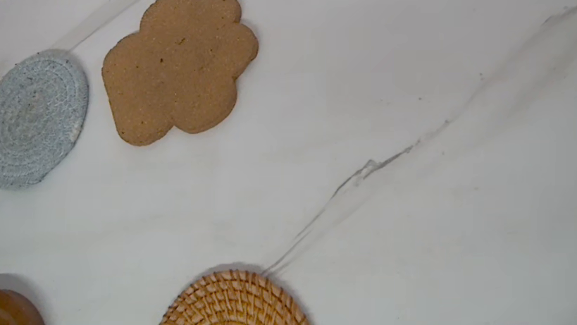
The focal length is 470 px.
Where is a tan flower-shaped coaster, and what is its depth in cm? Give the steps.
Position in the image: (175, 66)
Edges: (104, 83), (257, 42)
Size in pixels = sqrt((257 - 104)^2 + (83 - 42)^2) = 158 px
Real size ≈ 12.3 cm
Distance = focal length * real size / size in pixels = 470 * 12.3 / 158 = 36.6 cm
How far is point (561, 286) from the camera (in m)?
0.23
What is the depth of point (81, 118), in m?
0.36
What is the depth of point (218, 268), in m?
0.29
